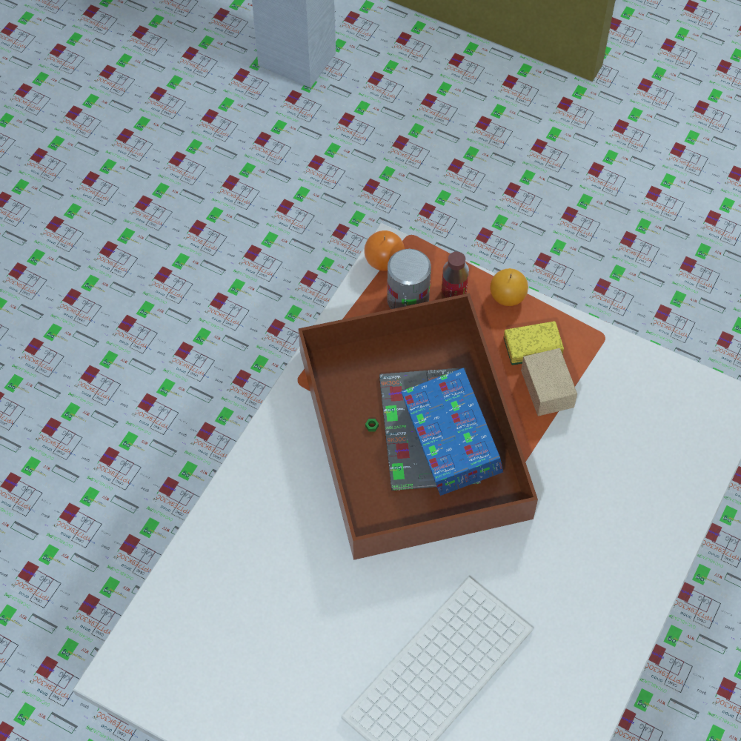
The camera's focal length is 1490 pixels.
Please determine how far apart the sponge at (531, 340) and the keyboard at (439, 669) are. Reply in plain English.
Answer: ~0.61 meters
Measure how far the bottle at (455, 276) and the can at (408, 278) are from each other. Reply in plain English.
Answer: I'd say 0.09 meters.
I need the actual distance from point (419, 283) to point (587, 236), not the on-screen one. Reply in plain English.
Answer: Close to 1.37 meters.
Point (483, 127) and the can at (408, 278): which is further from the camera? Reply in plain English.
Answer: I think point (483, 127).
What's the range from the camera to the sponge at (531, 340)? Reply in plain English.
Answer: It's 2.55 meters away.
